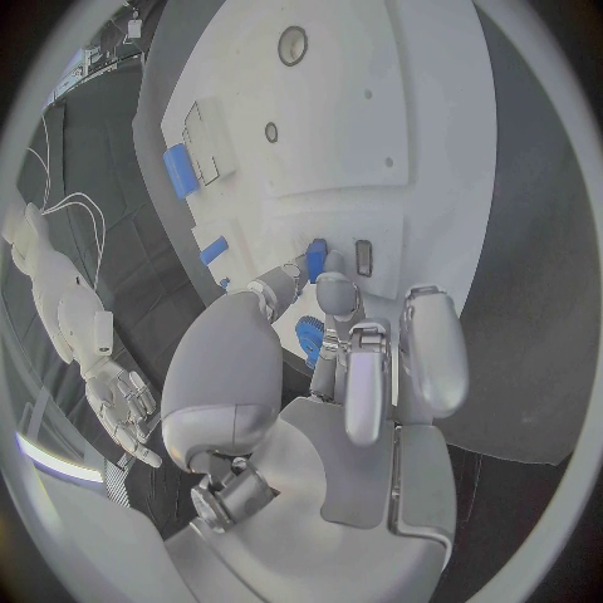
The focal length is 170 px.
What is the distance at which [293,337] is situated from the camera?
277mm

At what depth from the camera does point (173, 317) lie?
106.2cm

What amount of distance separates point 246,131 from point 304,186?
75 millimetres

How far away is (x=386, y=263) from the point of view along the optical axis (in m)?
0.107

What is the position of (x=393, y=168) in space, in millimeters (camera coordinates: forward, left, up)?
(74, -48, 58)

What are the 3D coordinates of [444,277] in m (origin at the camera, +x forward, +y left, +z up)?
(0.091, -0.094, 0.014)

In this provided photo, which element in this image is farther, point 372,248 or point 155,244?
point 155,244

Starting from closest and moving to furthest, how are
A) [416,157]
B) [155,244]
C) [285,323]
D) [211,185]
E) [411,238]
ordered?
[416,157] < [411,238] < [211,185] < [285,323] < [155,244]

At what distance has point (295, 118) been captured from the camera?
0.285ft

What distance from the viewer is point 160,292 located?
0.927 meters

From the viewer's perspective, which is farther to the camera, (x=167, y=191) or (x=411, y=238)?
(x=167, y=191)

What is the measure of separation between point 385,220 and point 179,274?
1344mm

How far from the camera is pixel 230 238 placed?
0.199 m

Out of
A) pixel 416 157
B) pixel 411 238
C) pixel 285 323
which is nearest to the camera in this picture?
pixel 416 157

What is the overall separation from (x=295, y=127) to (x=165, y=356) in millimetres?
1481

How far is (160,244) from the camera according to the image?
850 mm

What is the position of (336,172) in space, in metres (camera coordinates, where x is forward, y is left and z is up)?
(0.094, -0.020, 0.065)

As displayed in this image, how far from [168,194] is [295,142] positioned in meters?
0.411

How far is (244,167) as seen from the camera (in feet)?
0.467

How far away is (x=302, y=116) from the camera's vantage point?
0.084 metres

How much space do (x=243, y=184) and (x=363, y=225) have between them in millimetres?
129

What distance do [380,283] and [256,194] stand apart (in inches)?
5.15
